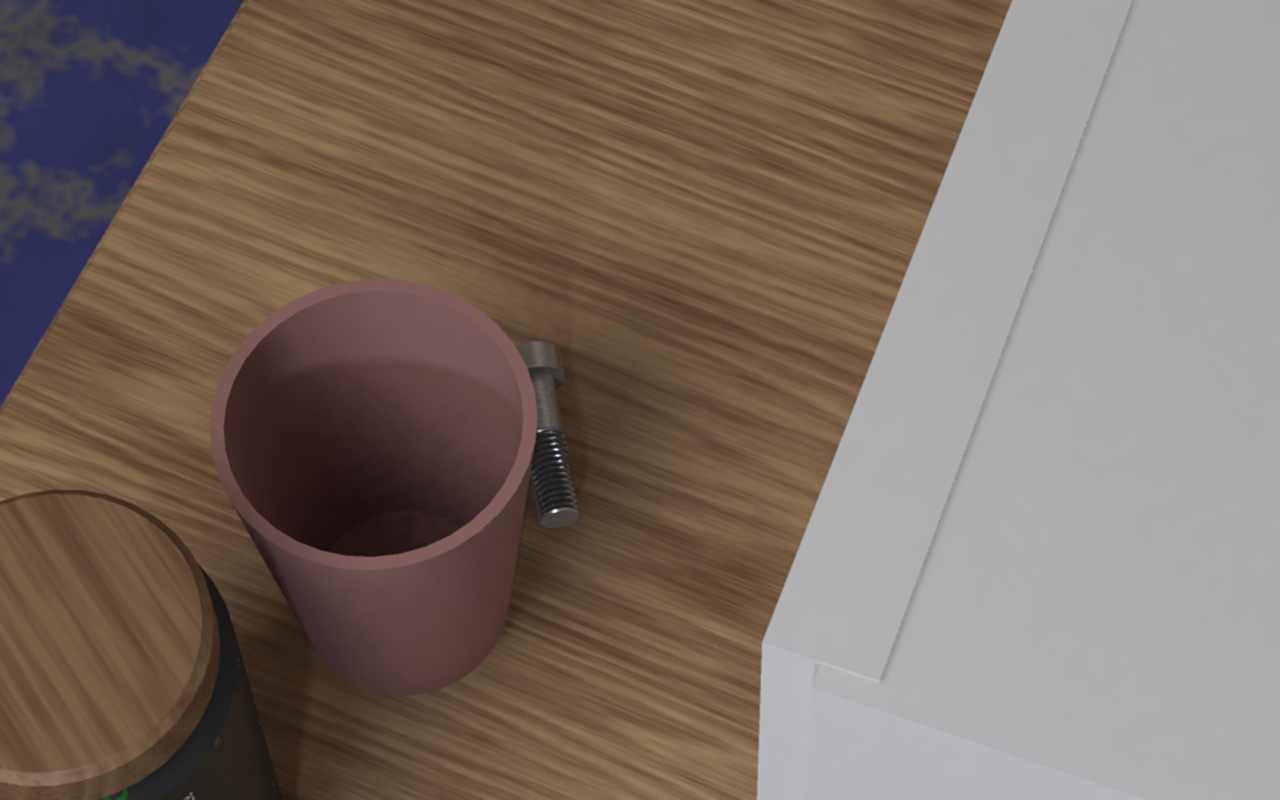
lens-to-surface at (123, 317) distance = 893 mm
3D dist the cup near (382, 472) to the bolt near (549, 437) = 42 mm
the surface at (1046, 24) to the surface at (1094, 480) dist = 69 mm
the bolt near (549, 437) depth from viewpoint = 862 mm
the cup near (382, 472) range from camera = 849 mm
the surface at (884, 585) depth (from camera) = 456 mm
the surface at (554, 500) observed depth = 855 mm
